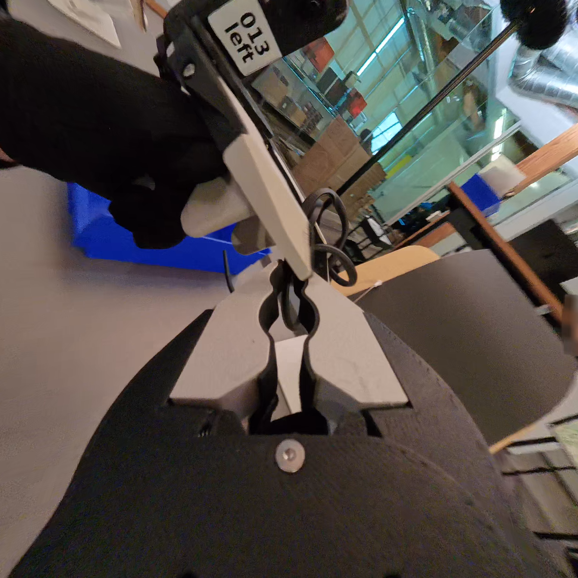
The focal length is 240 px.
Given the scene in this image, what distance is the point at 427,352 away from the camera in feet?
1.308

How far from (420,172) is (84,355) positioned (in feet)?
16.708

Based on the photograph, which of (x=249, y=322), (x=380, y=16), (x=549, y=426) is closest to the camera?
(x=249, y=322)

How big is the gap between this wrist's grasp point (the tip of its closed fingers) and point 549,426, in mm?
1575

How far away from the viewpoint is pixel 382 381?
0.226ft

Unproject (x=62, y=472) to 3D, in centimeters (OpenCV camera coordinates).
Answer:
(-20.9, 17.0, 22.4)

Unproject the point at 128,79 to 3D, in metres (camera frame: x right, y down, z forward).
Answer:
(-0.081, -0.106, 0.122)

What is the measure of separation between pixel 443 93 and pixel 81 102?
1.955m

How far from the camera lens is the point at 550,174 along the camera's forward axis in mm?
2858

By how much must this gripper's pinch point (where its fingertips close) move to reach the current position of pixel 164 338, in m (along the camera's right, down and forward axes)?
(-0.184, 0.087, 0.204)

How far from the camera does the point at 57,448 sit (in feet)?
0.756

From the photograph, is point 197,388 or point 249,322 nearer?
point 197,388

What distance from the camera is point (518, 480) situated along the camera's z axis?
331.9 cm

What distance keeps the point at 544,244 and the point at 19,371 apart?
6.398ft

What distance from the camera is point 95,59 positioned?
0.123 metres

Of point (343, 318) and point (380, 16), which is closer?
point (343, 318)

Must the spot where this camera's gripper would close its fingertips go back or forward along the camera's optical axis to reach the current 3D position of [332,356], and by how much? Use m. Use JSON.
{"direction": "back", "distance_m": 0.076}

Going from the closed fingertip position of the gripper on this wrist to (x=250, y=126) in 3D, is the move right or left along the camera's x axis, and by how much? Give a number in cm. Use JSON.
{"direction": "left", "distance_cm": 1.9}

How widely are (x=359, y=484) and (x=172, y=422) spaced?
4.4cm

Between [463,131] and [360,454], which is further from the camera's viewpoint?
[463,131]

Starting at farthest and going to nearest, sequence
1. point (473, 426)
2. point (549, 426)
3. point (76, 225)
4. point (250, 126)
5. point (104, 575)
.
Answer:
point (549, 426)
point (76, 225)
point (250, 126)
point (473, 426)
point (104, 575)

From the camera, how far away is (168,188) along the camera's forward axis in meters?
0.142

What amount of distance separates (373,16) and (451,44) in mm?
1422

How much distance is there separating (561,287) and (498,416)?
142.1cm

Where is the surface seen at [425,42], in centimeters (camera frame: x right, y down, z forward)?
(235.6, -426.7, 419.4)

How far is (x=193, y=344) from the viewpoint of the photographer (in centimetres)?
7.9

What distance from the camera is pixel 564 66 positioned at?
229.7cm
